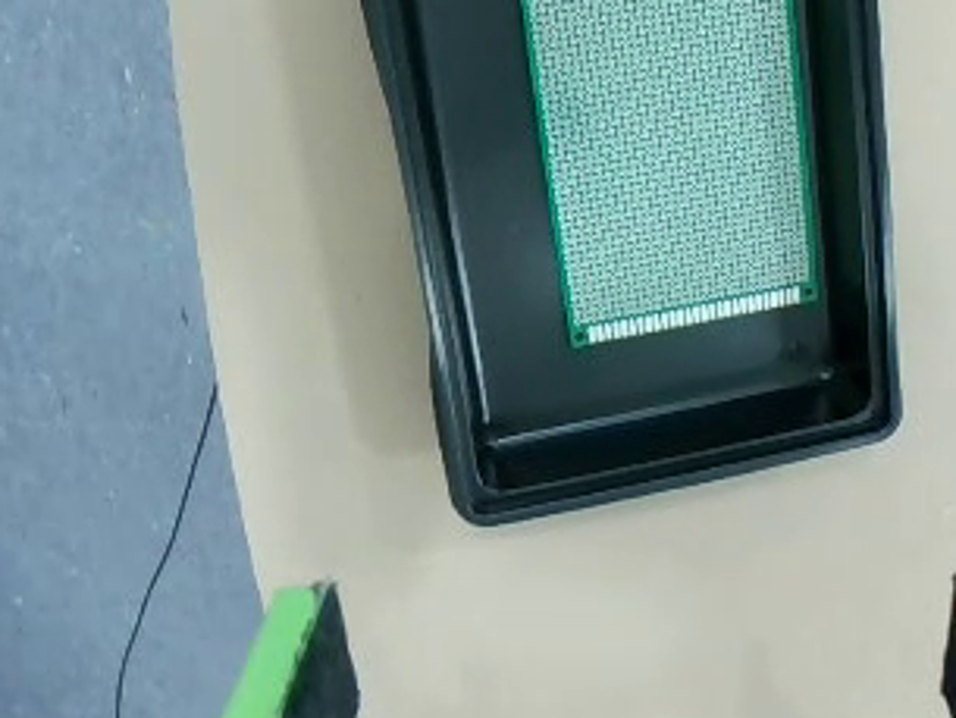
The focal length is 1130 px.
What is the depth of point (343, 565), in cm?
34.4
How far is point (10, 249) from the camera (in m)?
1.10
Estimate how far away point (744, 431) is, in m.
0.34
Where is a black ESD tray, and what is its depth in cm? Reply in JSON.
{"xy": [556, 424], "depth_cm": 34.5}
